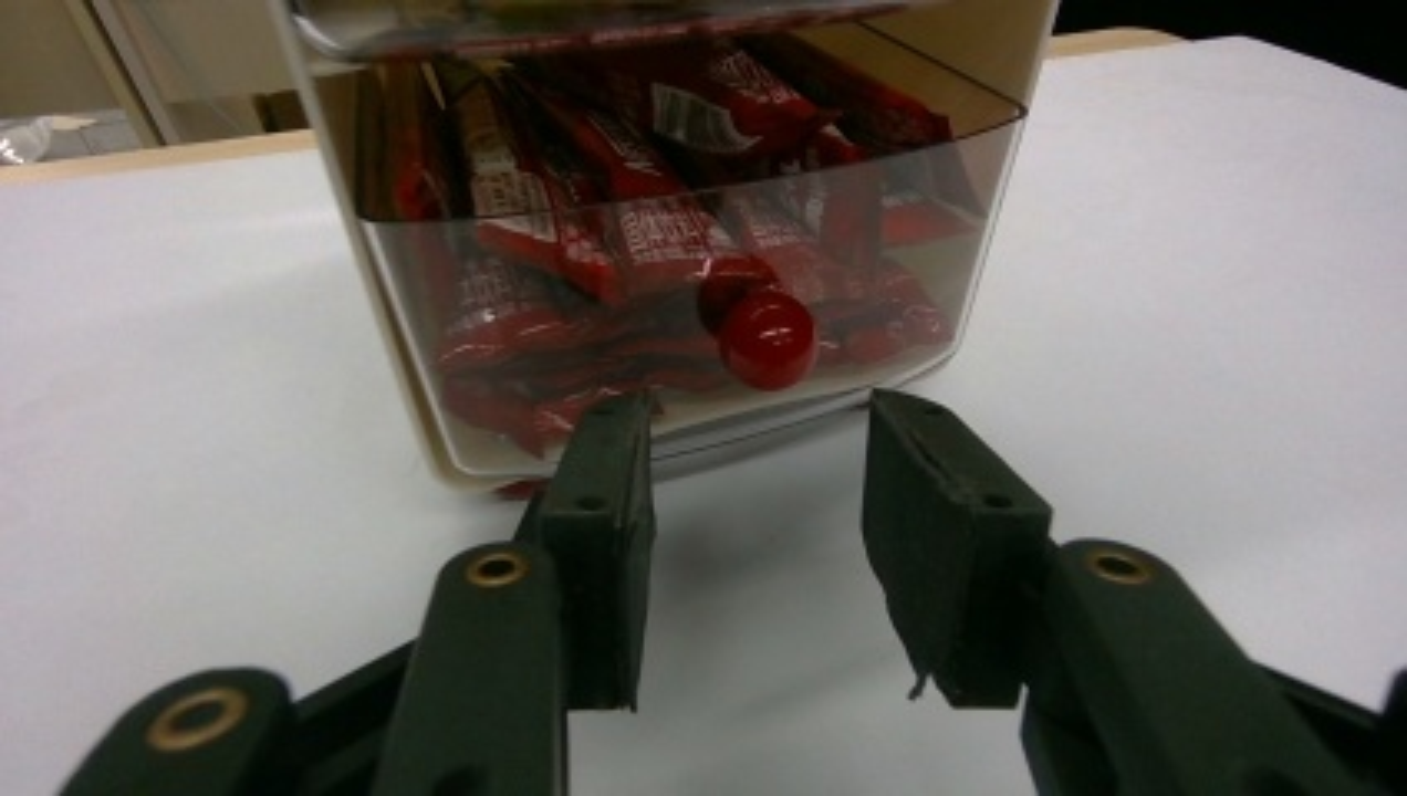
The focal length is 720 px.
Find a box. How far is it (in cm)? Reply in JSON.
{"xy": [784, 306], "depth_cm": 12.3}
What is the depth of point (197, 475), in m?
0.180
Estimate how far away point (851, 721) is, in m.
0.133
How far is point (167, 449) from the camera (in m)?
0.186
